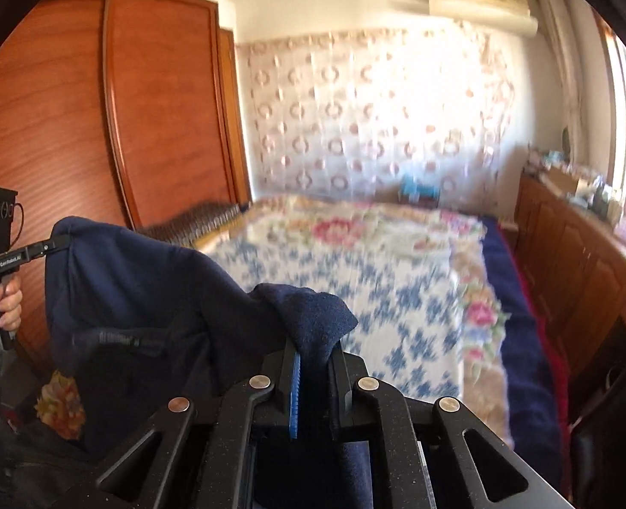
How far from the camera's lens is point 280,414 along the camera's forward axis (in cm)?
6.4

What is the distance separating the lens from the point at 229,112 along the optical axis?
1327mm

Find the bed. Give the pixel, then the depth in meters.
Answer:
(361, 279), 0.475 meters

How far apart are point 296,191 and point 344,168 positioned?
0.516 meters

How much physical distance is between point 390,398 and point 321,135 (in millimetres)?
2264

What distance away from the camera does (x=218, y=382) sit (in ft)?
0.417

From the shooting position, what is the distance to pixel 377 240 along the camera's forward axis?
118.4cm

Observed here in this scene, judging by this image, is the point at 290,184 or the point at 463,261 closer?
the point at 463,261

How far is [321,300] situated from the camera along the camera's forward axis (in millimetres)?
115

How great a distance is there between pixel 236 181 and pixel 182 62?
0.812 m

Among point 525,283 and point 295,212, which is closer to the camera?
point 525,283

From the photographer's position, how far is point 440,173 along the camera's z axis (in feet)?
6.138

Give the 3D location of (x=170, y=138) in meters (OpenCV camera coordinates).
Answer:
(-0.651, -0.537, 0.995)

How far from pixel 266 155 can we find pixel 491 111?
79.05 inches

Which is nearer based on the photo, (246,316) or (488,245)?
(246,316)

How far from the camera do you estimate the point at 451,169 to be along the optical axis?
181.4cm

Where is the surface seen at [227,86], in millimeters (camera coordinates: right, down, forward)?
(-506, -1008, 1281)

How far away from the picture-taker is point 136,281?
0.590 feet
